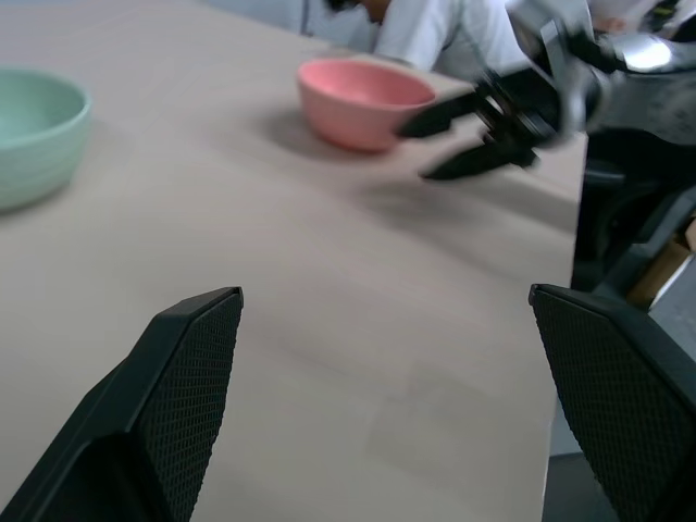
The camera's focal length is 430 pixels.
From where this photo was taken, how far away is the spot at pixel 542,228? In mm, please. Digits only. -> 345
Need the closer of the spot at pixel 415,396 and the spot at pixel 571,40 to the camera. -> spot at pixel 415,396
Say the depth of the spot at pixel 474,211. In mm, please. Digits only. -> 348
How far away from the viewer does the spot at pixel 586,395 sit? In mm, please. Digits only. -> 78
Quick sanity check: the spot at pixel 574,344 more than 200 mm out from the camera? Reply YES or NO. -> NO
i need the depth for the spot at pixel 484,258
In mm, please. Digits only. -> 300
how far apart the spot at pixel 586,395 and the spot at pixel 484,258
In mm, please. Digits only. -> 229
